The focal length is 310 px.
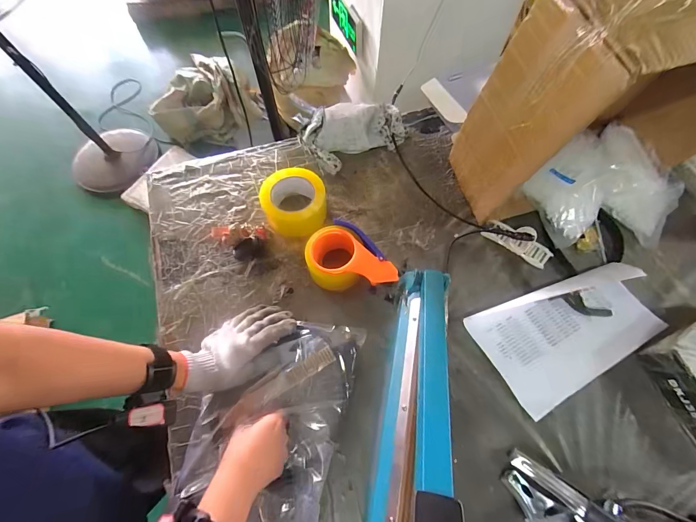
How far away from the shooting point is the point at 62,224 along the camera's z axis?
157.7 cm

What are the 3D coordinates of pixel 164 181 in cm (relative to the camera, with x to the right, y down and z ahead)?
(-37.6, -16.4, 64.3)

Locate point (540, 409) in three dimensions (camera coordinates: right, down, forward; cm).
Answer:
(29.0, 22.4, 47.2)

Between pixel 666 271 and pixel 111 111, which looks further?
pixel 111 111

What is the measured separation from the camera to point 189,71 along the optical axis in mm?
1602

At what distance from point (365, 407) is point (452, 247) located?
323mm

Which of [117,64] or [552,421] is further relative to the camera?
[117,64]

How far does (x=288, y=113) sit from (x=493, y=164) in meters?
1.068

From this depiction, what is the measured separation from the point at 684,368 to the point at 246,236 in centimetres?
70.8

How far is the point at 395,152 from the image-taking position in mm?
693

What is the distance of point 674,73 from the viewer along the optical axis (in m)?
0.571

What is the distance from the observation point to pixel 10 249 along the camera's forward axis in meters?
1.563

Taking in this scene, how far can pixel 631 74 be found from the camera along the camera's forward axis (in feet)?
1.012

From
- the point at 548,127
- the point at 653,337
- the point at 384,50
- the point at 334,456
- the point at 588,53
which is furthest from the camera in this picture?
the point at 384,50

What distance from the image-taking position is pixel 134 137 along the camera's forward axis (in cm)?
160.4

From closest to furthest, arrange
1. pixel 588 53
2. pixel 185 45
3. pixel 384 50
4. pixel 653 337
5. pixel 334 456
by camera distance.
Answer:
1. pixel 588 53
2. pixel 334 456
3. pixel 653 337
4. pixel 384 50
5. pixel 185 45

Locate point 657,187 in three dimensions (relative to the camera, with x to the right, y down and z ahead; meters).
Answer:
(0.604, -0.144, 0.612)

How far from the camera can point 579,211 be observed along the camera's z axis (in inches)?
22.07

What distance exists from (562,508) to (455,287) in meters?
0.325

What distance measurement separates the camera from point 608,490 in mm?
425

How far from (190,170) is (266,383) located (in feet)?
1.509

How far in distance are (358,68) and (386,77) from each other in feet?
0.888

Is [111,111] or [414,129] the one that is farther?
[111,111]
